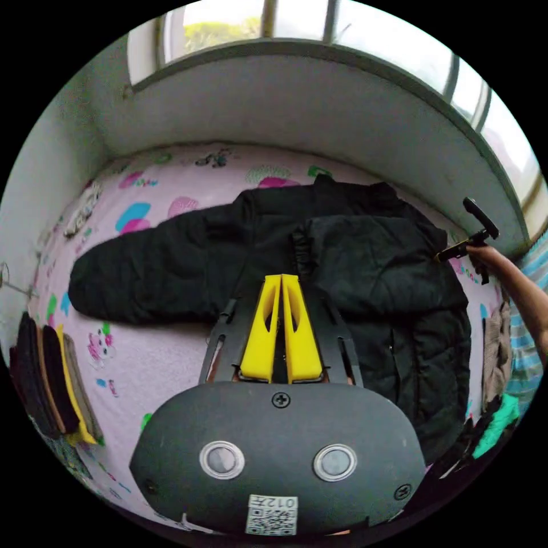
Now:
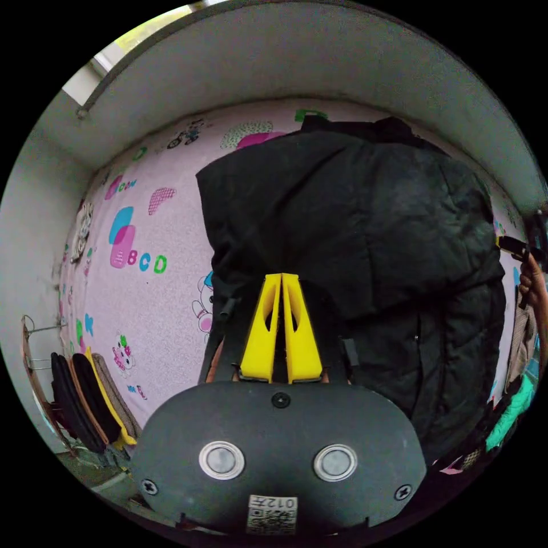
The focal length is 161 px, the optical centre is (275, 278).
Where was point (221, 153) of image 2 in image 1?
[245, 186]
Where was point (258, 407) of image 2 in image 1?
on the gripper
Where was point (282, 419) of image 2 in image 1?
on the gripper
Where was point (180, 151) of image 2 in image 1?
[207, 171]
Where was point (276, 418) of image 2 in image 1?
on the gripper
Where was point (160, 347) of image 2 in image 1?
[151, 342]
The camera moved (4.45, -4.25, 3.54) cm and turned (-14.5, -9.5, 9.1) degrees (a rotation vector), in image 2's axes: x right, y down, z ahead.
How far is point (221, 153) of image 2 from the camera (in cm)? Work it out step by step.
Same point in image 1: (245, 186)
Lens distortion: too large to triangulate
Depth by eye ≈ 24.5 cm
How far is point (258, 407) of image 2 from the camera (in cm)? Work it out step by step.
Same point in image 1: it moves with the camera, so can't triangulate
Depth by eye ≈ 4.4 cm
